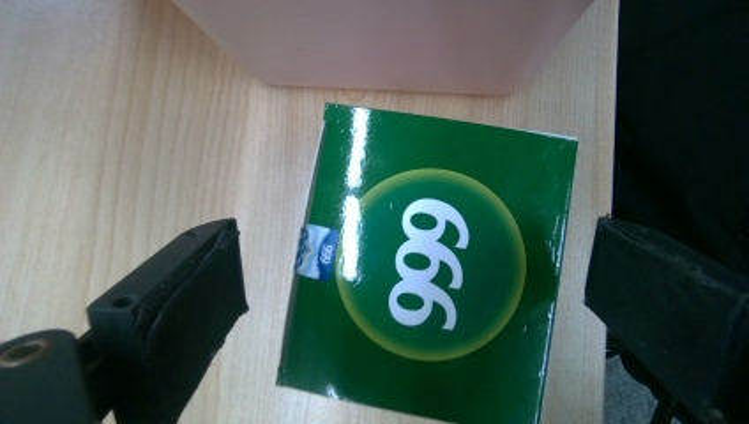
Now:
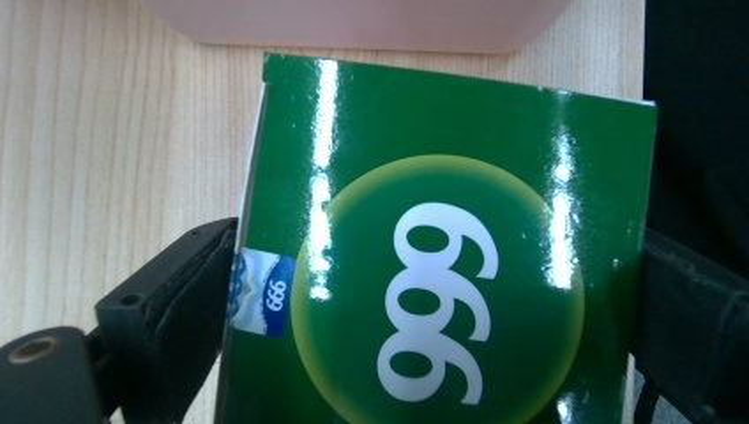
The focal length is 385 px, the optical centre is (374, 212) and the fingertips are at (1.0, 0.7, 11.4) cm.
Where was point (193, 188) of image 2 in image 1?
[256, 193]
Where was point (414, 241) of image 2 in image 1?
[415, 223]
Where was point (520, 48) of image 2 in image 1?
[514, 90]
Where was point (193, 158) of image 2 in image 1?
[258, 170]
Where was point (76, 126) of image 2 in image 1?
[174, 144]
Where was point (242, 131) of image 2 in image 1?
[296, 151]
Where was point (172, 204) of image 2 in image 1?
[240, 204]
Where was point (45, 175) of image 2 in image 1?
[149, 180]
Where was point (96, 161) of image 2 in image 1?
[186, 171]
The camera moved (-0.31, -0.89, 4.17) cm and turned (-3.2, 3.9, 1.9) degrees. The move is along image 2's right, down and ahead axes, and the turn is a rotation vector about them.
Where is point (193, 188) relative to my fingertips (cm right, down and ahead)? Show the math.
Match in image 1: (256, 193)
Lens distortion: small
Without the rotation = (256, 193) rotated by (3.2, -3.9, -1.9) degrees = (225, 175)
Disparity in x = 225 - 193 = 32 px
Pixels from centre = 225 - 374 = -149 px
Depth = (focal length * move right - pixels from centre * move ahead) / disparity = (385 * (-0.31) - (-149) * 4.17) / 32 = (-119.35 - (-621.33)) / 32 = 501.98 / 32 = 15.7 cm
Right of the camera = (x - centre x) * depth / focal length = (193 - 374) * 15.7 / 385 = -7.4 cm
Down from the camera = (y - centre y) * depth / focal length = (188 - 212) * 15.7 / 385 = -1.0 cm
Offset = (right, down, depth) - fingertips = (-7.4, -1.0, 15.7) - (1.0, 0.7, 11.4) = (-8.4, -1.7, 4.3) cm
Between the fingers? no
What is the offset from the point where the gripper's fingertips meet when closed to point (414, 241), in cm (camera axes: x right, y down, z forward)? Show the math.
Match in image 1: (415, 223)
Lens distortion: small
Without the rotation = (415, 223) rotated by (3.2, -3.9, -1.9) degrees = (389, 201)
Disparity in y = 201 - 241 = -40 px
Pixels from centre = 201 - 212 = -11 px
Depth = (focal length * move down - pixels from centre * move ahead) / disparity = (385 * (-0.89) - (-11) * 4.17) / (-40) = (-342.65 - (-45.87)) / (-40) = -296.78 / (-40) = 7.4 cm
Right of the camera = (x - centre x) * depth / focal length = (414 - 374) * 7.4 / 385 = 0.8 cm
Down from the camera = (y - centre y) * depth / focal length = (241 - 212) * 7.4 / 385 = 0.6 cm
Offset = (right, down, depth) - fingertips = (0.8, 0.6, 7.4) - (1.0, 0.7, 11.4) = (-0.2, -0.1, -4.0) cm
Between the fingers? maybe
